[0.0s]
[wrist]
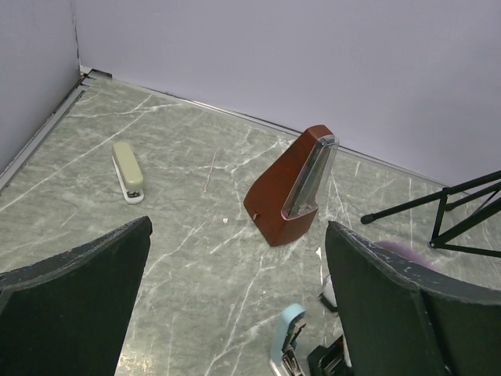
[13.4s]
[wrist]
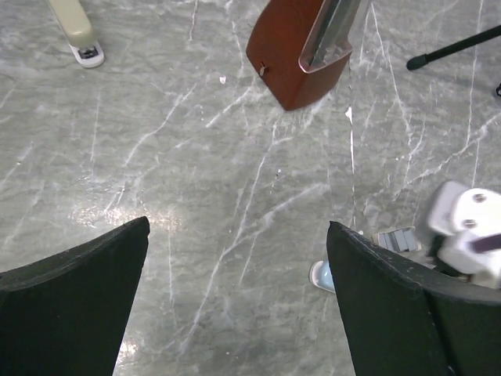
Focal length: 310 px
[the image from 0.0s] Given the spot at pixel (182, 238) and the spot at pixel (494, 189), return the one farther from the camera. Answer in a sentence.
Out of the spot at pixel (182, 238) and the spot at pixel (494, 189), the one further from the camera is the spot at pixel (494, 189).

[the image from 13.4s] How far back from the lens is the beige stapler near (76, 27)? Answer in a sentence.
Relative to the camera, the beige stapler near (76, 27) sits at a depth of 306mm.

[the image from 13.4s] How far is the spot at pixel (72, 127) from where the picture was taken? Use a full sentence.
The camera's distance to the spot at pixel (72, 127) comes out to 331mm.

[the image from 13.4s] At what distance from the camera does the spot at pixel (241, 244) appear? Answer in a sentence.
The distance from the camera to the spot at pixel (241, 244) is 344mm.

